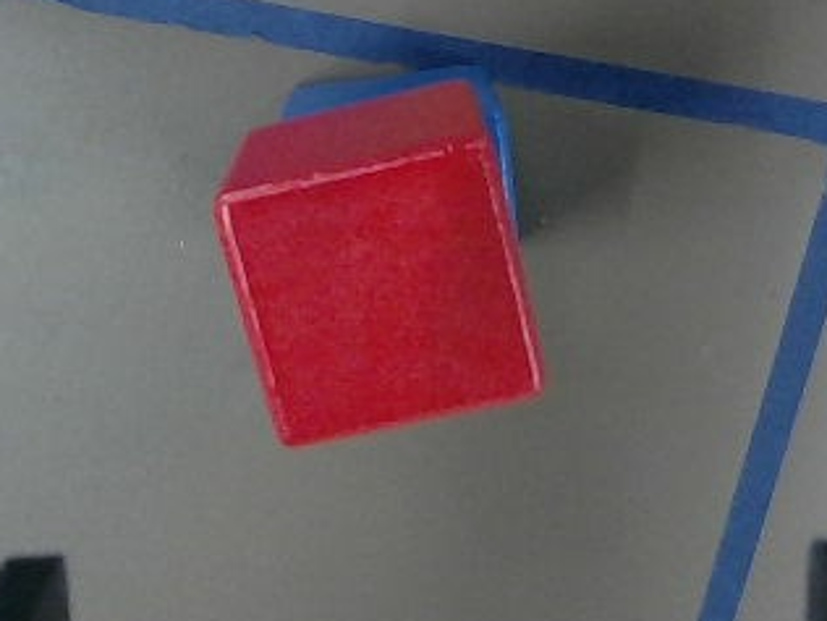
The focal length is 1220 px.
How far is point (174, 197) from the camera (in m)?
0.31
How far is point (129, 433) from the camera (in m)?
0.32
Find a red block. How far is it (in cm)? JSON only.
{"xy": [367, 229], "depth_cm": 20.8}
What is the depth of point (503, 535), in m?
0.33
